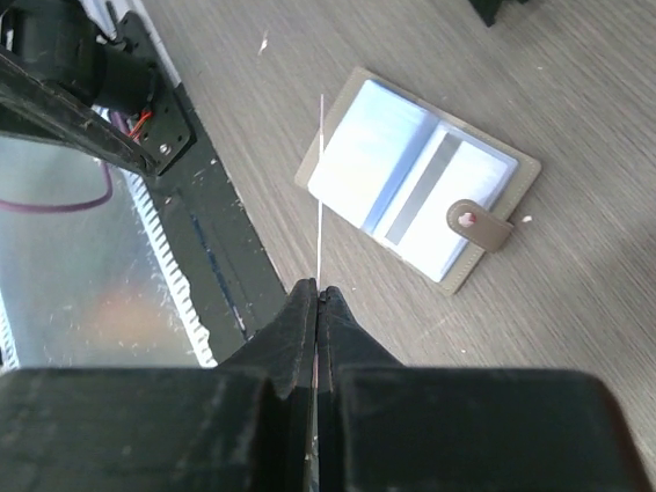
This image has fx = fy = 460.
**Question:** Let me know the depth of the spot at (480, 60). Use centimeters. Digits only.
**Answer:** 30.3

**Question:** Which lies at the greater depth: the spot at (212, 293) or the spot at (9, 298)?
**Answer:** spot at (9, 298)

**Question:** What's the depth to the spot at (582, 232) (centimeters)? Digits only.
**Answer:** 26.9

**Question:** Less than 30 cm from the camera: is that where the spot at (5, 184) is? Write 1 for yes and 0 for no.
**Answer:** 0

